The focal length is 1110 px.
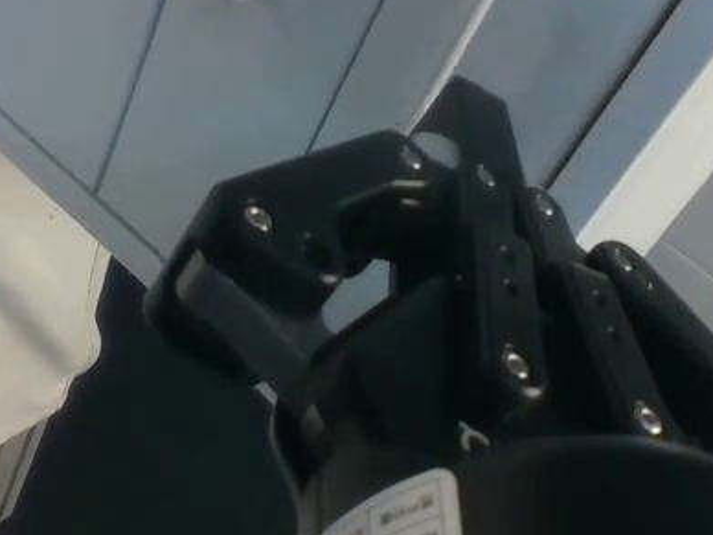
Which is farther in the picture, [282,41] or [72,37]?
[72,37]

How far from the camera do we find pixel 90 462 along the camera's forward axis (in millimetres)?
1158

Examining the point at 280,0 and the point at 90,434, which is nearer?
the point at 280,0

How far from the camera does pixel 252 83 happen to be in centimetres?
39.0

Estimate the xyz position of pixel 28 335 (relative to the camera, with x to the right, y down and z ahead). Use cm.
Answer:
(-26.3, 5.4, 88.6)

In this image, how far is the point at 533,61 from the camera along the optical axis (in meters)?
0.328

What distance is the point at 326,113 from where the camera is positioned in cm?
37.6

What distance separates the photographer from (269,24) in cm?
37.7

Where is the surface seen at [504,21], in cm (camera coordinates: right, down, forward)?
(4.3, -7.1, 32.8)

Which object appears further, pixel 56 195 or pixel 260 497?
pixel 260 497

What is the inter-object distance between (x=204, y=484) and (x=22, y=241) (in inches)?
18.57

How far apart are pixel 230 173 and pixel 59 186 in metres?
0.096

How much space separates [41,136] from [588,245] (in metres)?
0.236

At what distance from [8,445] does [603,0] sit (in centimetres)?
85.3

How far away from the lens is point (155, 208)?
44.0cm

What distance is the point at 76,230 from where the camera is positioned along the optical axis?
33.11 inches

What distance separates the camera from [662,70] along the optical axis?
30.6 cm

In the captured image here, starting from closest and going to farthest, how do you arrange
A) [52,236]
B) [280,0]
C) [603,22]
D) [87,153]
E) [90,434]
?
[603,22]
[280,0]
[87,153]
[52,236]
[90,434]

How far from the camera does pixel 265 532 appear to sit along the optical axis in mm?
1169

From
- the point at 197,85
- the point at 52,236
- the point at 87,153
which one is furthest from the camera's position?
the point at 52,236

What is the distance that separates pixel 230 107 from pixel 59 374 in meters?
0.646

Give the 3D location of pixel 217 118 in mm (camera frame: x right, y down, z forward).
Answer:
(-50, -54, 404)

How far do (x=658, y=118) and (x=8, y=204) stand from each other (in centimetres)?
52.8
